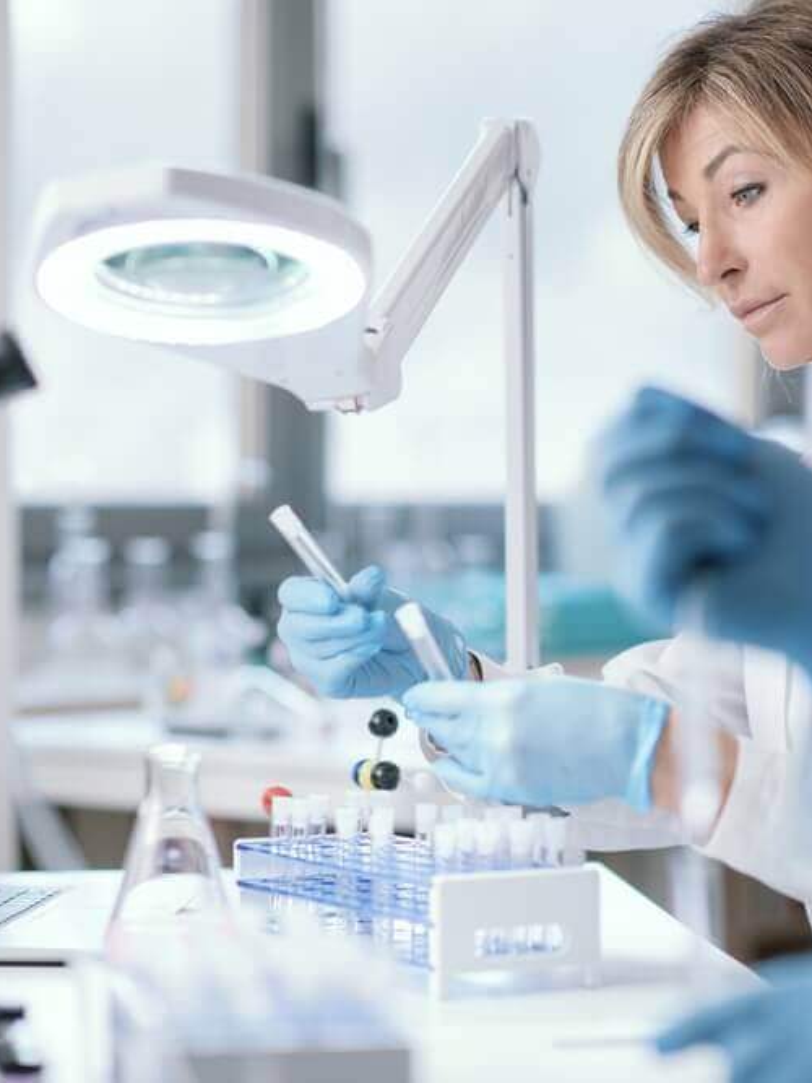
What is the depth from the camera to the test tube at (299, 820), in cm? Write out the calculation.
Edge pixels: (301, 796), (301, 839)
True span across the view ≈ 4.0 cm
Apparent span = 839 − 796 = 43 px
Focal length ≈ 1620 px
Depth = focal length × true span ÷ apparent span = 1620 × 4.0 ÷ 43 = 150.7 cm
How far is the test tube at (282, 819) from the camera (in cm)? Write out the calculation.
Edge pixels: (285, 795), (282, 837)
True span across the view ≈ 3.9 cm
Apparent span = √((285 − 282)² + (837 − 795)²) = 42 px
Depth = focal length × true span ÷ apparent span = 1620 × 3.9 ÷ 42 = 150.4 cm
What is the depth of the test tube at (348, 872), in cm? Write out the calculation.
Edge pixels: (350, 800), (349, 928)
True span across the view ≈ 11.2 cm
Apparent span = √((350 − 349)² + (928 − 800)²) = 128 px
Depth = focal length × true span ÷ apparent span = 1620 × 11.2 ÷ 128 = 141.8 cm
